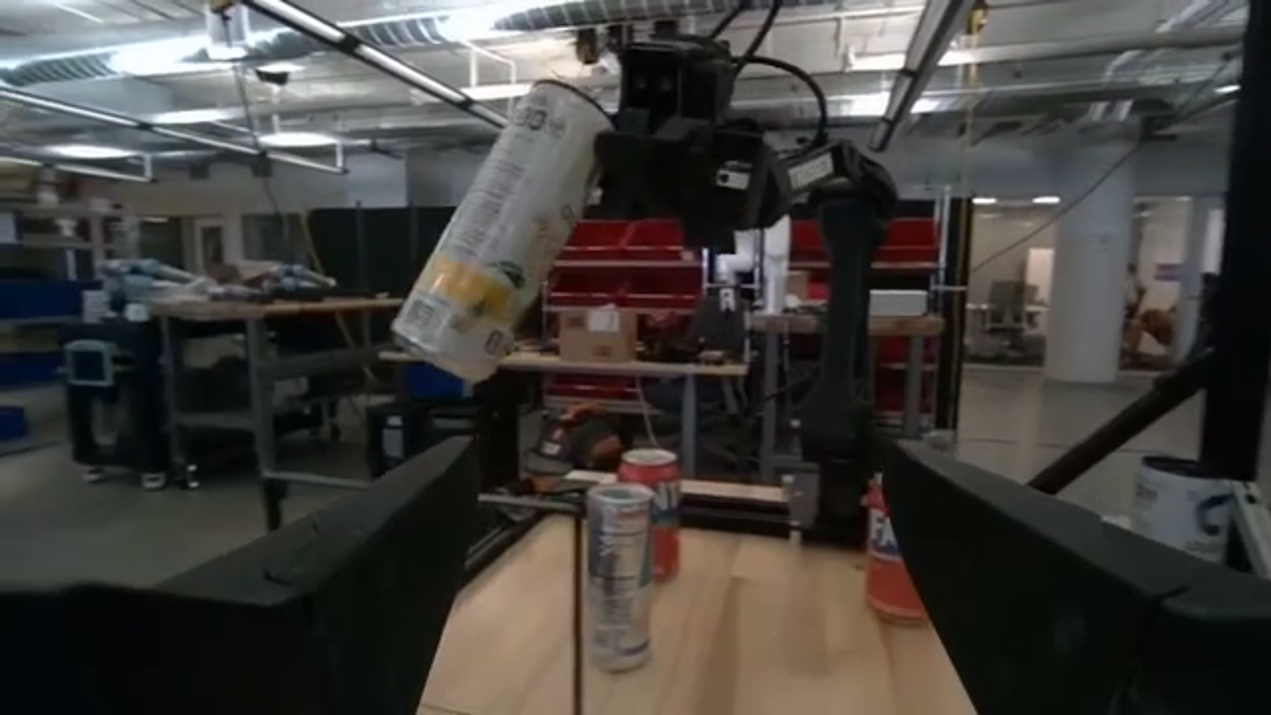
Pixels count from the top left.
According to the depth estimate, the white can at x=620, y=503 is 49.1cm from the camera.
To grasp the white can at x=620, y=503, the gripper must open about 4.9cm.
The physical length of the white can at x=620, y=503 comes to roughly 14.4cm.
